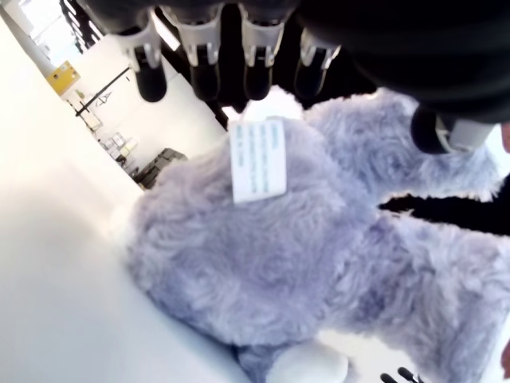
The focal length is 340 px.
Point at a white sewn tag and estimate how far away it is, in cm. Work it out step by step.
Pixel: (257, 143)
Opposite edges: (256, 122), (260, 198)
Apparent span = √((260 - 256)² + (198 - 122)²) = 76 px
Real span ≈ 2.5 cm
Depth = focal length × real span / apparent span = 340 × 2.5 / 76 = 11.2 cm
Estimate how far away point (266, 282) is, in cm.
10.7
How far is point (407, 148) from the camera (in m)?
0.111
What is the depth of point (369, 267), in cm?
10.4
